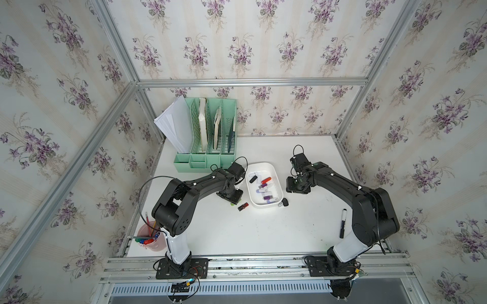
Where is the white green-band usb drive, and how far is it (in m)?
(236, 222), 0.871 m
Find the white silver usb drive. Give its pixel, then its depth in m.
(208, 208), 0.913 m
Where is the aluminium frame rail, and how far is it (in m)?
(141, 82), 0.960 m
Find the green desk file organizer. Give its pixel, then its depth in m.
(213, 124), 1.004 m
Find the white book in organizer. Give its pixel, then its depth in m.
(202, 117), 0.940 m
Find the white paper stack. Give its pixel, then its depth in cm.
(175, 123), 96.7 cm
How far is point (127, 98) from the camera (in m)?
0.85
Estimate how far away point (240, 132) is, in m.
1.25
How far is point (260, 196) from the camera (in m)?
0.95
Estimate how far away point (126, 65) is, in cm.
87.2
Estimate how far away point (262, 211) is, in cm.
91.1
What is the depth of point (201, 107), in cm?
98.8
